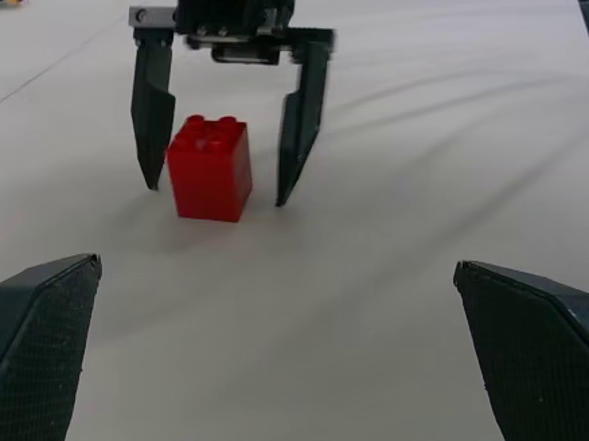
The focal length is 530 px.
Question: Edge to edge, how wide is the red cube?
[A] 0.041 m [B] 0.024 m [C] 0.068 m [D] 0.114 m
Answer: A

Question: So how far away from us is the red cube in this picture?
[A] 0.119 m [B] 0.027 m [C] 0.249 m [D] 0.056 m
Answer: C

